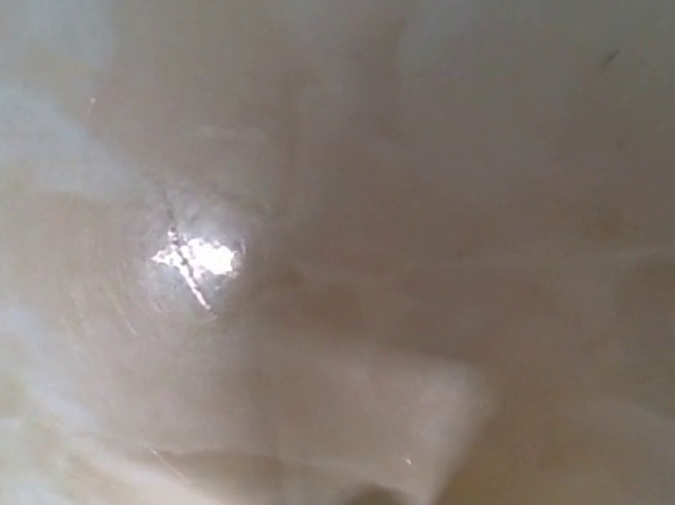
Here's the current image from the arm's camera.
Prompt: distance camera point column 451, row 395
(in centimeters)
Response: 7.7 centimetres

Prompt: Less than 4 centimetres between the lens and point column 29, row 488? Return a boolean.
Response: false

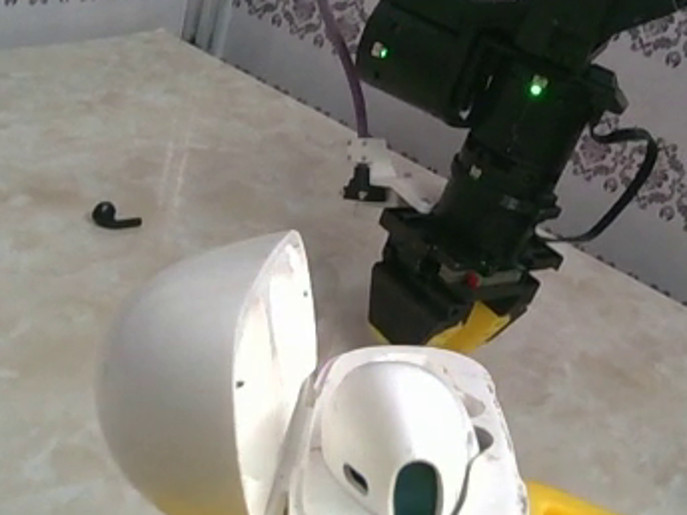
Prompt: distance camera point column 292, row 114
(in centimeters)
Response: 79.3 centimetres

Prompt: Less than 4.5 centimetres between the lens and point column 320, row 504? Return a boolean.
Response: false

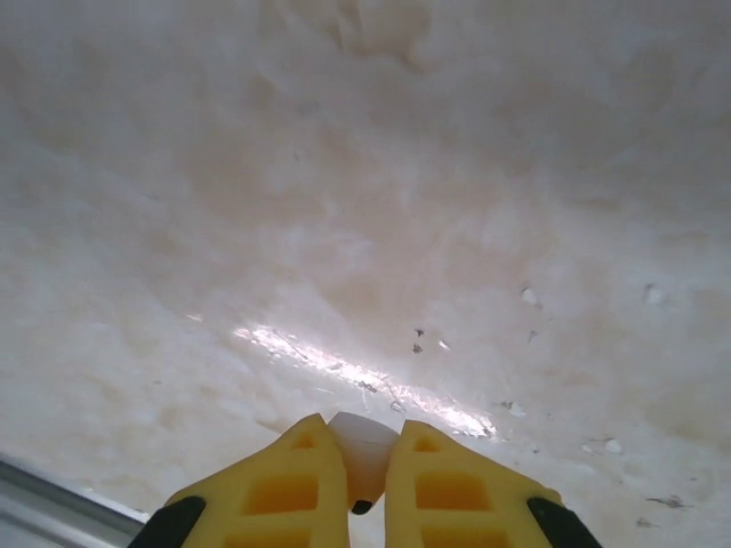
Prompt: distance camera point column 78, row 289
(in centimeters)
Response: 22.7 centimetres

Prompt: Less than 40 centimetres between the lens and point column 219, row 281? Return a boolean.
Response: true

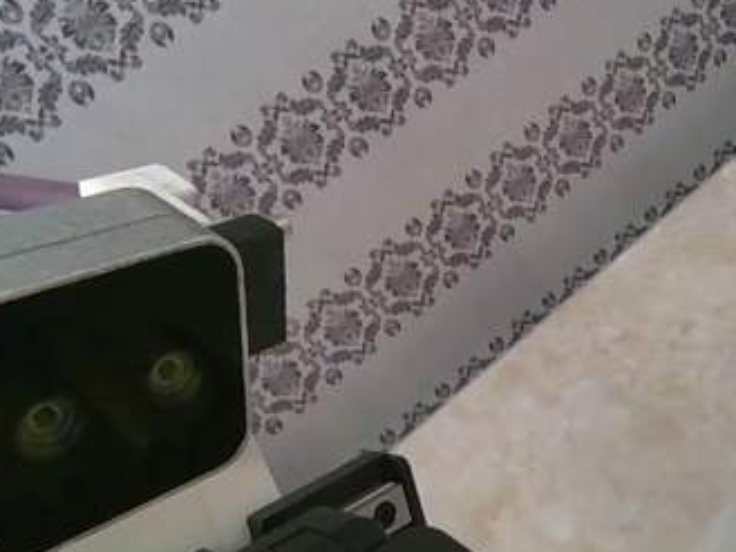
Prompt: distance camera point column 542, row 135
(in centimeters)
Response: 69.5 centimetres

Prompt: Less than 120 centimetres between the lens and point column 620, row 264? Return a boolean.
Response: true

